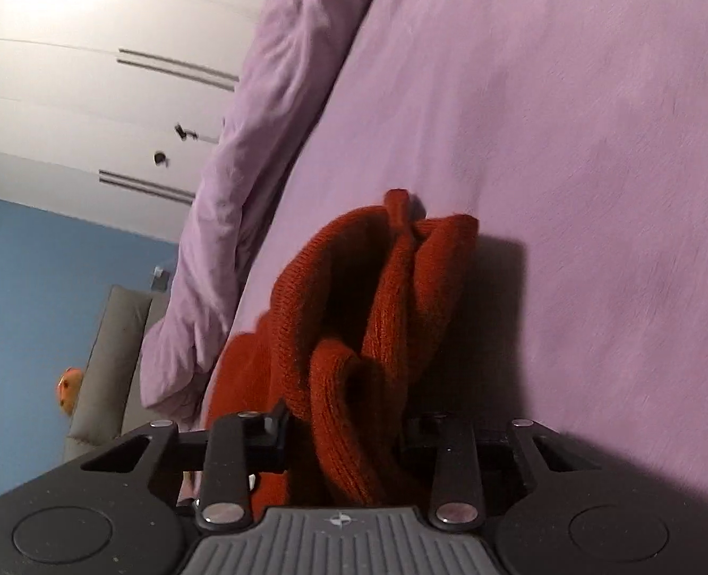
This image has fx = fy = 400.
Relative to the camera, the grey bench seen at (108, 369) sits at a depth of 60 in.
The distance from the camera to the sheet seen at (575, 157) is 5 in.
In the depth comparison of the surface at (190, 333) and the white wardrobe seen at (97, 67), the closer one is the surface at (190, 333).
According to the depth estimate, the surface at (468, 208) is 7 in from the camera.
